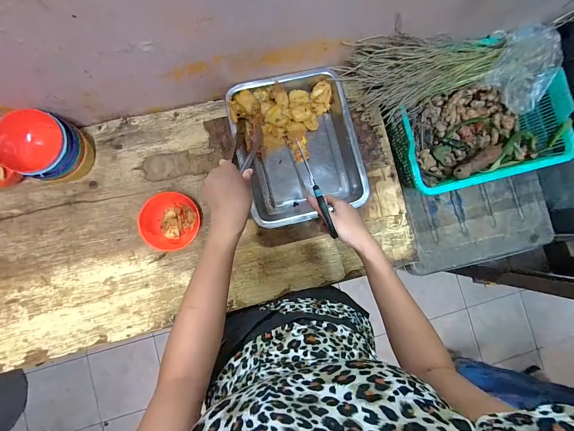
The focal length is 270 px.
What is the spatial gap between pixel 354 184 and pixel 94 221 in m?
0.547

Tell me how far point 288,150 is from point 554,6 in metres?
0.605

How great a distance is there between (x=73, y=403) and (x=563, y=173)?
1964 mm

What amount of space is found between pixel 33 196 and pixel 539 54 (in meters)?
1.082

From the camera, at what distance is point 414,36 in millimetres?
508

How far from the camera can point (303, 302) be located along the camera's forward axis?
44.1 centimetres

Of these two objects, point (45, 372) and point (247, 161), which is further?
point (45, 372)

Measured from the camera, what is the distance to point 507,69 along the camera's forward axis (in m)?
0.587

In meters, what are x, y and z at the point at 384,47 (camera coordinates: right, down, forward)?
(0.188, -0.325, 0.519)

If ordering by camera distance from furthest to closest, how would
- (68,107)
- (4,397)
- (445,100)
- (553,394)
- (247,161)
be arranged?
(4,397)
(553,394)
(445,100)
(68,107)
(247,161)

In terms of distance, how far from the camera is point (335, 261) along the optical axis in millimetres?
579

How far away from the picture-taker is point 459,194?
0.679 metres

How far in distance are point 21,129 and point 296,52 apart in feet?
1.678

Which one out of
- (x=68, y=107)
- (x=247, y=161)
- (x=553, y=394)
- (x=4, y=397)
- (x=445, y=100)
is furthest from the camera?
(x=4, y=397)

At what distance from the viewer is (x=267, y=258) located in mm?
570

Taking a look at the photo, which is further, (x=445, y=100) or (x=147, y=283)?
(x=445, y=100)

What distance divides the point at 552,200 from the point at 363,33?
0.710 metres

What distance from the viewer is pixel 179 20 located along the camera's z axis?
371 millimetres

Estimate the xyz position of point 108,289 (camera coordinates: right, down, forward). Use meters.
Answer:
(-0.358, 0.148, 0.540)

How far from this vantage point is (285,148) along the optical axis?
0.576 m

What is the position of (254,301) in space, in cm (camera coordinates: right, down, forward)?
(-6.7, 17.8, 55.6)

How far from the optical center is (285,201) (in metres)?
0.583

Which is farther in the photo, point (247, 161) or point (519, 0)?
point (519, 0)
